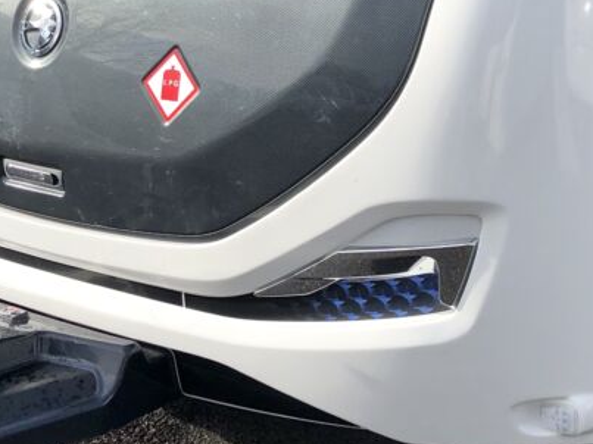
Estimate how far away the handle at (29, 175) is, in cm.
291.0
